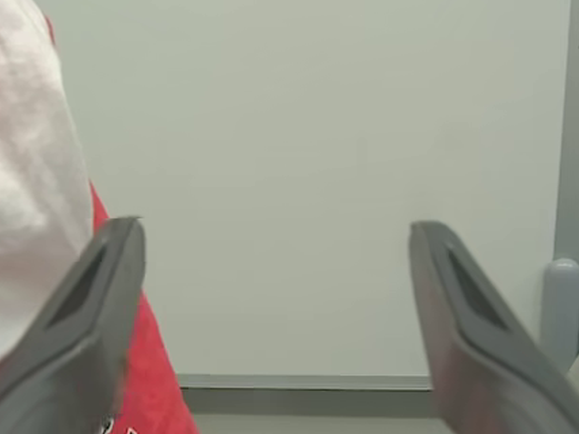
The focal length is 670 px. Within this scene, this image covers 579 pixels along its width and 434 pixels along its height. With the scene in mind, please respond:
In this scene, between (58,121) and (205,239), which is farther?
(205,239)

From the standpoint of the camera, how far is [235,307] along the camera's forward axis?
810 millimetres

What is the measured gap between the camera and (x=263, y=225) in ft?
2.499

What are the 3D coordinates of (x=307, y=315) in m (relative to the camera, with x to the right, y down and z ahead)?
(0.021, 0.117, 0.805)

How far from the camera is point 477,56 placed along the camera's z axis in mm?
665

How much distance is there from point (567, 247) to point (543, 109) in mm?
160

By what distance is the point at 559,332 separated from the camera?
0.767 metres

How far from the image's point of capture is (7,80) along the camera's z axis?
16.8 centimetres

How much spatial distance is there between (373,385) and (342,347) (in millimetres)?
65

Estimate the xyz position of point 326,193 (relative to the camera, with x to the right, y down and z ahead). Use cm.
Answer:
(4.0, -2.7, 73.8)

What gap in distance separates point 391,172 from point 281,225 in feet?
0.449

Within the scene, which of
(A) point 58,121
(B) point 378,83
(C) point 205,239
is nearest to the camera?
(A) point 58,121

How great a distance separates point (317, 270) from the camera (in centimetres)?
77.8

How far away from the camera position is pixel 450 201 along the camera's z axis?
2.390 ft

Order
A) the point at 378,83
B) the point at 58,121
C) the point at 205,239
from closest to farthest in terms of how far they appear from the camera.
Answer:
the point at 58,121 → the point at 378,83 → the point at 205,239

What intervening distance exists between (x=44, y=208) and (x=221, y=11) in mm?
534

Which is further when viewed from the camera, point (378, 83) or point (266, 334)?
point (266, 334)

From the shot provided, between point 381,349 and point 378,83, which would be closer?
point 378,83

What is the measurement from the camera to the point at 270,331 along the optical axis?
81.8cm

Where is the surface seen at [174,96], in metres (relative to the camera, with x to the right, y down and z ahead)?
(-0.124, -0.130, 0.709)

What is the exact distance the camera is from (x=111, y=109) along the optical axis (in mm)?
722

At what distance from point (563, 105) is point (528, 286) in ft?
0.682

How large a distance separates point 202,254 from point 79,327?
27.66 inches
